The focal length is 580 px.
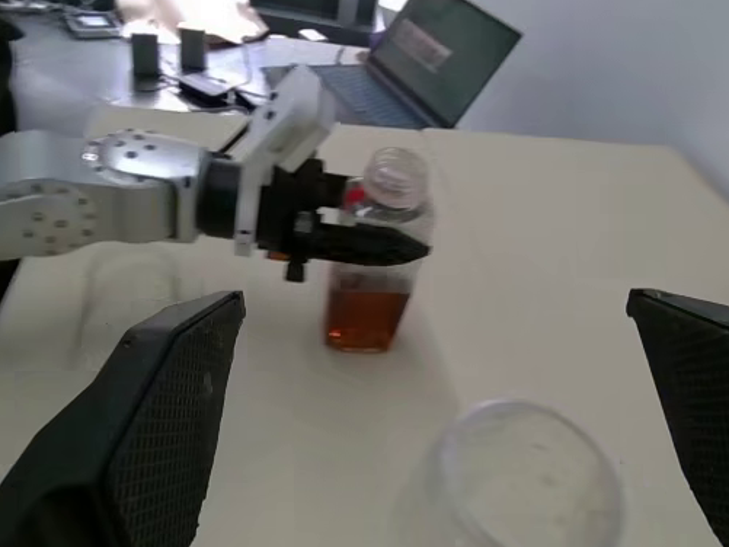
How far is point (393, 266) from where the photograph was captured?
14.53 inches

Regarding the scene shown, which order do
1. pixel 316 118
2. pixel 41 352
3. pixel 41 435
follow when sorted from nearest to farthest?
pixel 41 435, pixel 316 118, pixel 41 352

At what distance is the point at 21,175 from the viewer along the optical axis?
297 millimetres

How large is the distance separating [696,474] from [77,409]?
83 millimetres

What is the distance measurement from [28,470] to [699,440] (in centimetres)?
8.4

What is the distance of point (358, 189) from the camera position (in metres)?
0.345

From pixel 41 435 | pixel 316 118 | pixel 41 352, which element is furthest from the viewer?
pixel 41 352

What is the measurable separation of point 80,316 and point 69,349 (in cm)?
3.0

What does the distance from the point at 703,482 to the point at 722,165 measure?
791mm

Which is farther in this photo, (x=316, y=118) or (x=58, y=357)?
(x=58, y=357)

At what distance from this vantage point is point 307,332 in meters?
0.429

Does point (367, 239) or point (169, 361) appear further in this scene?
point (367, 239)

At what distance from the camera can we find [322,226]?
334 mm

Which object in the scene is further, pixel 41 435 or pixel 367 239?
pixel 367 239

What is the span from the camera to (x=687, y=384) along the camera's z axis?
0.084 meters

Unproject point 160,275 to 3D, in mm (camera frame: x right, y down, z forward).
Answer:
(-154, 1, 442)

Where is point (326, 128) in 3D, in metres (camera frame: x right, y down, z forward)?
(-0.019, -0.075, 0.297)

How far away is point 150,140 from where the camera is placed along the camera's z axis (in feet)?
1.082

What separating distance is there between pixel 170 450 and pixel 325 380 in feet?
1.093

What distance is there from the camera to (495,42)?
0.933m

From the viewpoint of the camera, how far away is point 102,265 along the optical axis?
44.1cm

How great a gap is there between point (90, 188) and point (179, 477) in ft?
0.884

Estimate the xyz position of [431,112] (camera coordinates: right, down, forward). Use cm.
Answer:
(11.8, -28.2, 99.9)
